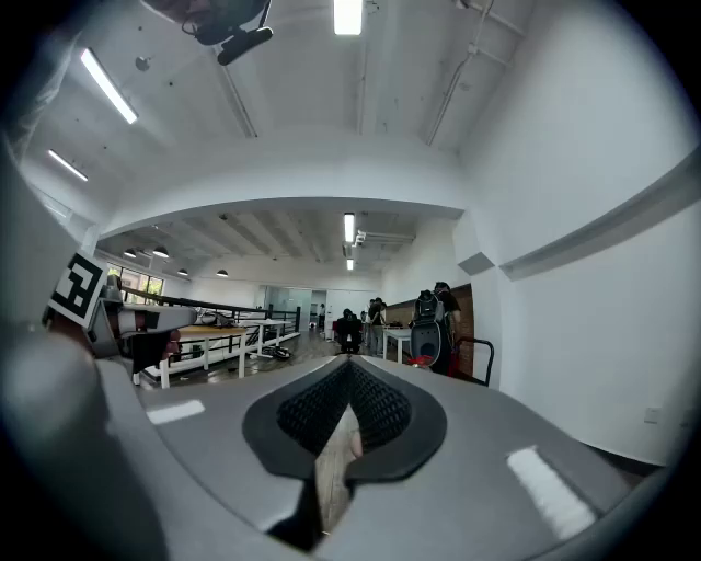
depth of the surface at (294, 157)
I need it in m.
Estimated at 6.6 m.
Give me the range from the camera to the surface at (288, 132). I need it in m.
I'd estimate 6.8 m.
Now find how far the surface at (294, 157) is from the surface at (416, 198). I need it in m.
I get 5.9 m.
What's the as-the-crow-flies distance from the surface at (245, 141) to the surface at (262, 172)? I need it in m.
The distance is about 3.0 m.
